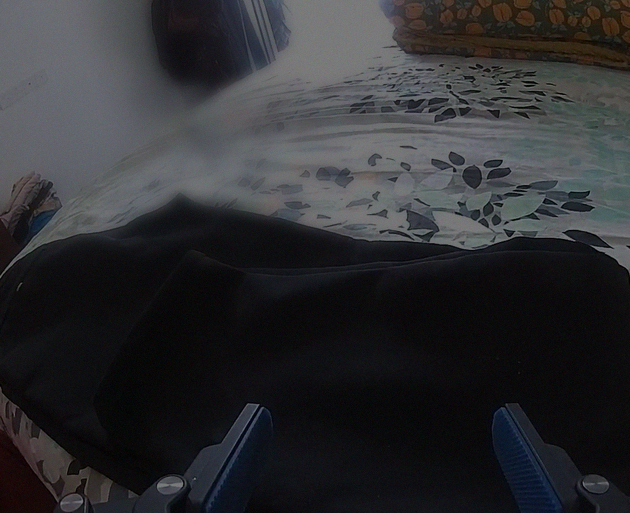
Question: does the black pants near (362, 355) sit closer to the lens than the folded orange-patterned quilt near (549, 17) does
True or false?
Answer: true

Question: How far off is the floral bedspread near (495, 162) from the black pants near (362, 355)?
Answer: 28.5 centimetres

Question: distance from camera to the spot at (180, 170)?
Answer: 58.2 centimetres

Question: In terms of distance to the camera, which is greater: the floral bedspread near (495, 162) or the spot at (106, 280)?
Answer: the floral bedspread near (495, 162)

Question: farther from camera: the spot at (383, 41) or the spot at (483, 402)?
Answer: the spot at (383, 41)

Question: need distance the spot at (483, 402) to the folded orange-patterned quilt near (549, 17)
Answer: 100.0 centimetres

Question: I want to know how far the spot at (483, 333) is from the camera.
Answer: 15.6 centimetres

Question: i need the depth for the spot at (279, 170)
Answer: 44.6 centimetres

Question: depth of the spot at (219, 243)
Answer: 28.7 centimetres

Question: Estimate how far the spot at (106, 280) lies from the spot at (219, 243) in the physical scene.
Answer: 11.6 centimetres

